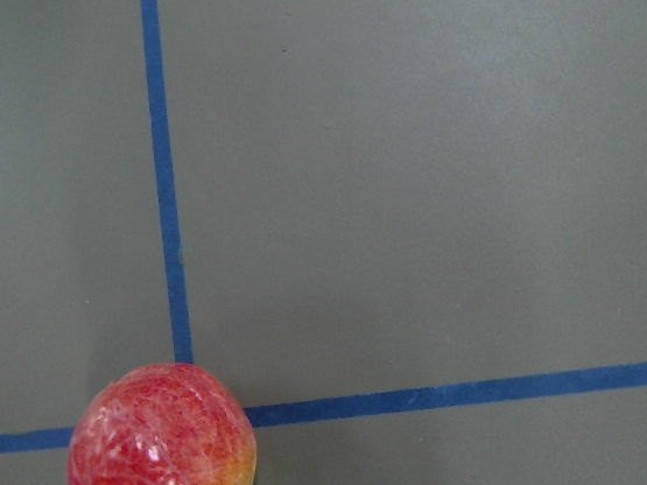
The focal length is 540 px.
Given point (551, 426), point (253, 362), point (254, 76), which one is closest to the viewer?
point (551, 426)

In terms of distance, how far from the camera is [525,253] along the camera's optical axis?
10.07 inches

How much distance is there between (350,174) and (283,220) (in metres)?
0.041

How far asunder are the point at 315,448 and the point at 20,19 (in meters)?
0.302

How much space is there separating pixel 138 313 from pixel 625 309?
23.6cm

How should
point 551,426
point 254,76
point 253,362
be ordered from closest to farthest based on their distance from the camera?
point 551,426, point 253,362, point 254,76

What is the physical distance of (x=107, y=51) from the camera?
0.307 meters

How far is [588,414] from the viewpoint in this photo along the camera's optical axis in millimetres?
241

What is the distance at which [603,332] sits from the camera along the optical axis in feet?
0.806

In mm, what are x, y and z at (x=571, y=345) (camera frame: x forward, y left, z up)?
(247, -113, -47)

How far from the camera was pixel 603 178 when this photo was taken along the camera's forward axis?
256 millimetres

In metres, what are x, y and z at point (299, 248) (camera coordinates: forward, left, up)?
(0.273, 0.012, -0.003)

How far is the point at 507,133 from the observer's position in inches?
10.45

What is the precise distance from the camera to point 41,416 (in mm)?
280

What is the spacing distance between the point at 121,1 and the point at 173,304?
0.181 m

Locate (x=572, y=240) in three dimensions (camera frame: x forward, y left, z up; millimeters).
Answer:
(254, -116, 1)

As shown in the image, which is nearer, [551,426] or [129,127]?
[551,426]

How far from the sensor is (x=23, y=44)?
12.50 inches

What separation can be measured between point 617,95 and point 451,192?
0.296ft

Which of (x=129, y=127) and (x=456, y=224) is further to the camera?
(x=129, y=127)

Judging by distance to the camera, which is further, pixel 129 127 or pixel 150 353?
pixel 129 127

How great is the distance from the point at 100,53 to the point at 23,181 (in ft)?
0.283

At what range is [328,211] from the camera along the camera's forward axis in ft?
0.897
